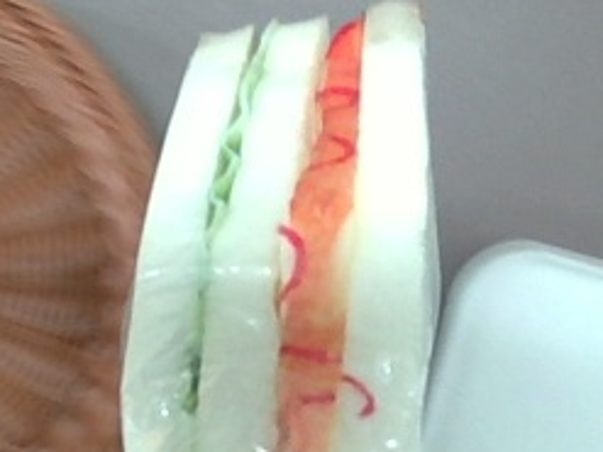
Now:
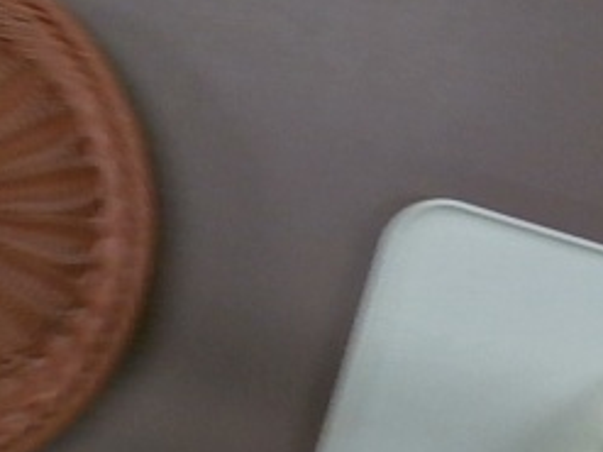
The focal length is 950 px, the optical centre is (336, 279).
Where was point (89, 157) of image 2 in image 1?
[98, 206]
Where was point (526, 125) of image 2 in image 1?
out of view
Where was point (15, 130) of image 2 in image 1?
[5, 174]
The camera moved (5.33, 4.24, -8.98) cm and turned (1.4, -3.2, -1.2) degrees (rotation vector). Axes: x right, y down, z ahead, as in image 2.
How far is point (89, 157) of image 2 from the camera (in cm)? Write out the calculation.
In image 1: (98, 206)
Lens distortion: small
With the camera's turn undone = (98, 206) rotated by (-1.4, 3.2, 1.2) degrees = (155, 226)
Parallax in y = 226 - 157 = 69 px
Pixels from centre = 226 - 279 = -53 px
Depth = (focal length × move down - pixels from centre × move ahead) / parallax = (950 × 4.24 - (-53) × (-8.98)) / 69 = (4028 - 475.94) / 69 = 3552.06 / 69 = 51.5 cm
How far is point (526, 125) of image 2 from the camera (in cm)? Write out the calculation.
In image 1: out of view, so can't triangulate
Depth by eye ≈ 52.2 cm
